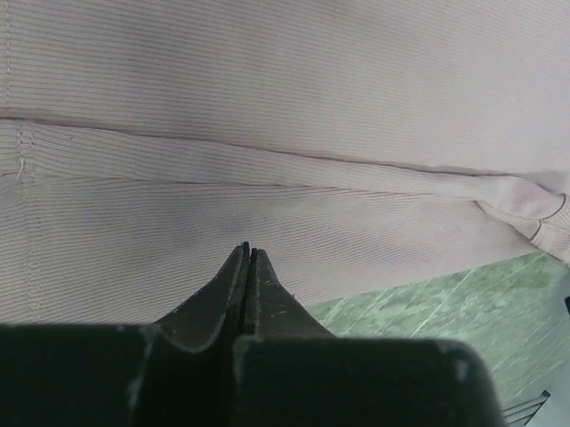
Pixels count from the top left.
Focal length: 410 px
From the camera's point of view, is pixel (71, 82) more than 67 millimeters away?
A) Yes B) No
A
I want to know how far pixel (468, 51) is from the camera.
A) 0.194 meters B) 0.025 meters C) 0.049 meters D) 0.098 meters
A
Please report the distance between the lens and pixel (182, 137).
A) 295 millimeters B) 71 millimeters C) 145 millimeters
C
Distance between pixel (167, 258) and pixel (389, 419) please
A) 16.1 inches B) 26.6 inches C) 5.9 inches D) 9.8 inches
C
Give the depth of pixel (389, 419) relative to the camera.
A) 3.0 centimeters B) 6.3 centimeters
A
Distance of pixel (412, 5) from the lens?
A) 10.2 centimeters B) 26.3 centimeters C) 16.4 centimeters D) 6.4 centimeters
C
